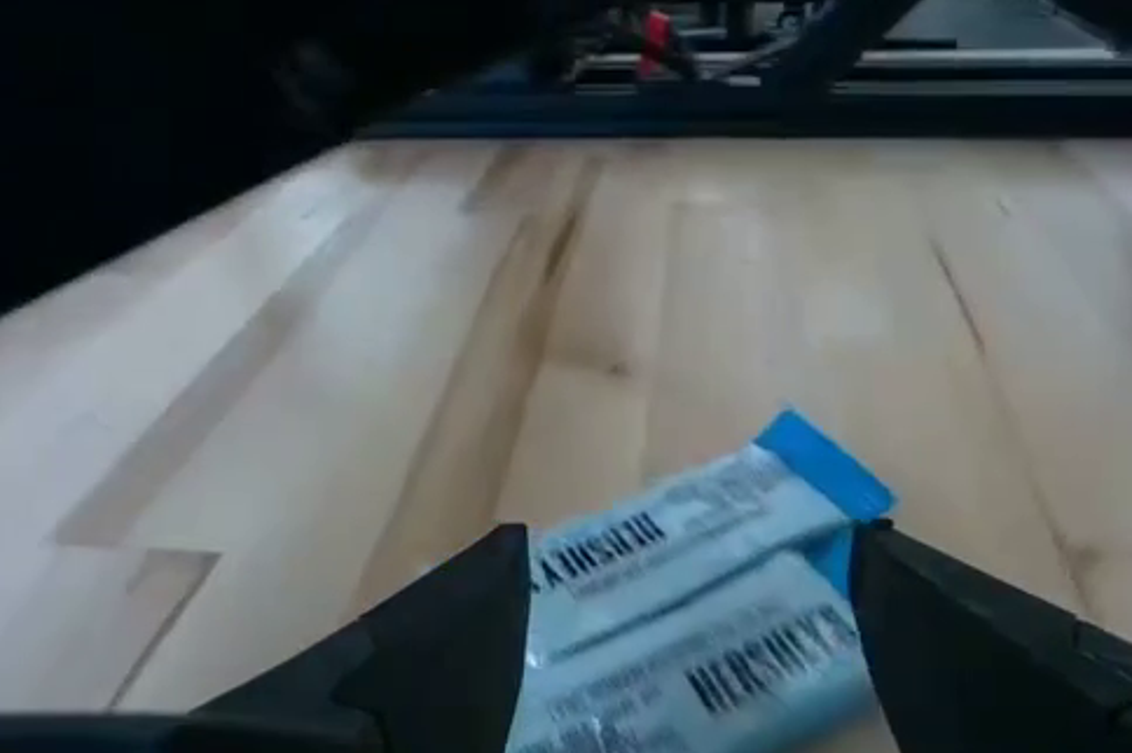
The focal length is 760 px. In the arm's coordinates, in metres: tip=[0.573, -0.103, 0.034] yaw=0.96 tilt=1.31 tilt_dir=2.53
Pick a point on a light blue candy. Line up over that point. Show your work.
Light blue candy: at (686, 616)
Where the gripper would land: (686, 696)
Gap right in the image: about 0.002 m
Gap up in the image: about 0.017 m
Image right, in the arm's axes = (cos(yaw), sin(yaw)) = (cos(0.96), sin(0.96)) = (0.574, 0.819)
Image up, in the arm's axes = (-sin(yaw), cos(yaw)) = (-0.819, 0.574)
Move = gap right * image right + gap up * image up = 0.002 * (0.574, 0.819) + 0.017 * (-0.819, 0.574) = (-0.013, 0.011) m
New position = tip + move = (0.573, -0.103) + (-0.013, 0.011) = (0.560, -0.092) m
Length of the move = sqrt((-0.013)^2 + 0.011^2) = 0.017 m
Already lined up (within 0.02 m)? 0.017 < 0.02, so yes
